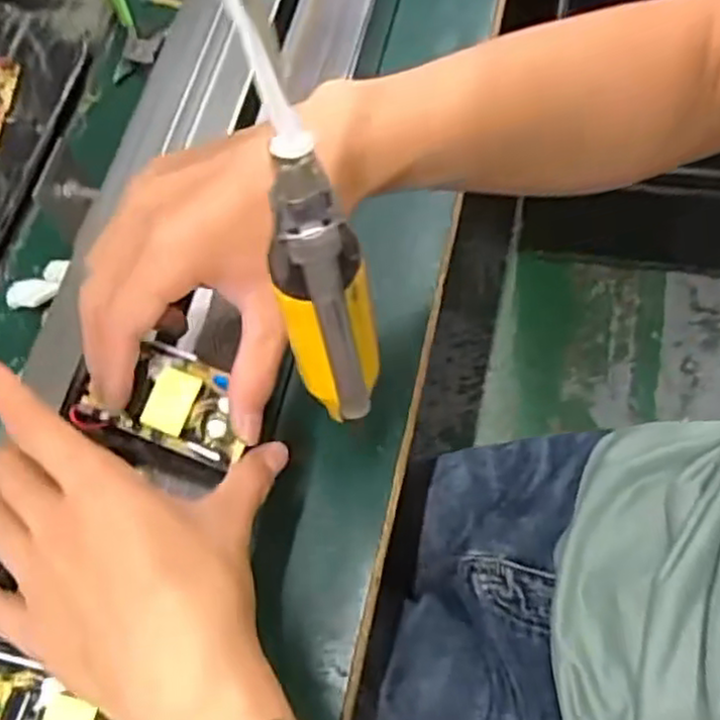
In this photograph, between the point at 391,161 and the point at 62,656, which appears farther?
the point at 391,161

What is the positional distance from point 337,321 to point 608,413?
1029 millimetres

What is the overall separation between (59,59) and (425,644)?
50.3 cm

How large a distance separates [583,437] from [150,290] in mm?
381

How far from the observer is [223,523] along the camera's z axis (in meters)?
0.269

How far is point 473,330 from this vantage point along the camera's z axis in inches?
50.61

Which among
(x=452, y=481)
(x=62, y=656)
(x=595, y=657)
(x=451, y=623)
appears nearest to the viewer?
(x=62, y=656)

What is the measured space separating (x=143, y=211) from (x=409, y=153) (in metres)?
0.115

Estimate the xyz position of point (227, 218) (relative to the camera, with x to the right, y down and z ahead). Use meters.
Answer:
(-0.052, -0.053, 0.279)

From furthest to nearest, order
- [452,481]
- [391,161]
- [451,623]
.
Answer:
1. [452,481]
2. [451,623]
3. [391,161]

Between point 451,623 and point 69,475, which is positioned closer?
point 69,475

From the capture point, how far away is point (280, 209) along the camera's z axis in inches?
9.02

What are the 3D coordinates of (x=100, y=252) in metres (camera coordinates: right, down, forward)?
(-0.110, -0.043, 0.299)

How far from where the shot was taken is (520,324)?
128.8 cm

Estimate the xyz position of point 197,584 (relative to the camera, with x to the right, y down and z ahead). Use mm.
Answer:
(-59, 82, 240)

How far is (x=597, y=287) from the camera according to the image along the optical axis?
1293 millimetres

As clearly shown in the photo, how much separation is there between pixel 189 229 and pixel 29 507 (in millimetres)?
124

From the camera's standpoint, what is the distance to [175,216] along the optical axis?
0.278 metres

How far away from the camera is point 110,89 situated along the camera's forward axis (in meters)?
0.547

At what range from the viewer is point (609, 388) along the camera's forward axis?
47.24 inches

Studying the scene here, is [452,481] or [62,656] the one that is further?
[452,481]

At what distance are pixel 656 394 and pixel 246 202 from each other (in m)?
1.075

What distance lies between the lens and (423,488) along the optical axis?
0.558 meters
